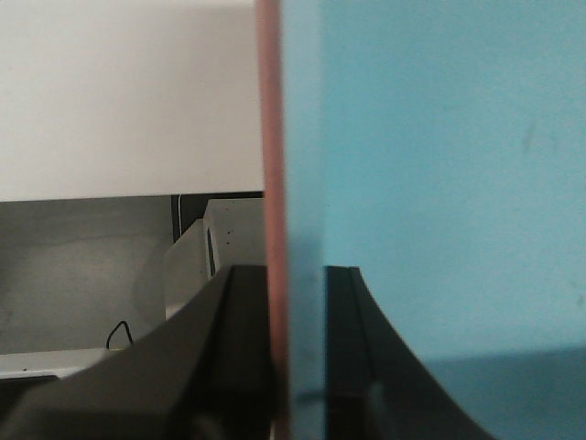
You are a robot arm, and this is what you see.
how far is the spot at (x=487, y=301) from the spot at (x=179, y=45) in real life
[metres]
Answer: Approximately 0.219 m
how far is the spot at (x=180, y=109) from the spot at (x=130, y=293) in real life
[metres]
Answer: Approximately 0.934 m
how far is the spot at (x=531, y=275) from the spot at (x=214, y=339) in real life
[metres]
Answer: Approximately 0.151 m
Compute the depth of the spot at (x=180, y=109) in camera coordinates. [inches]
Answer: Approximately 11.3 in
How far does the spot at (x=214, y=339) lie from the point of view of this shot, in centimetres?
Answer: Approximately 8.2 cm
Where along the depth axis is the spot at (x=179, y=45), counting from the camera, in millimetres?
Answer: Approximately 276 mm
